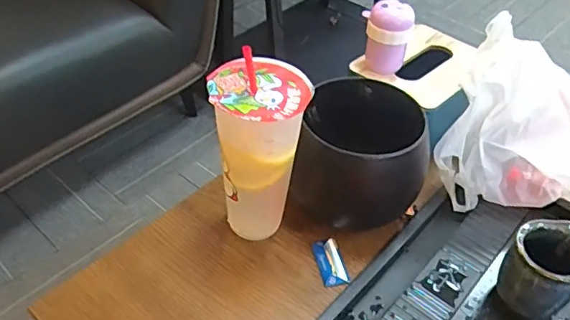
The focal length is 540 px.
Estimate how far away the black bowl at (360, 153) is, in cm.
57.5
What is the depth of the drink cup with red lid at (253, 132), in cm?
51.4
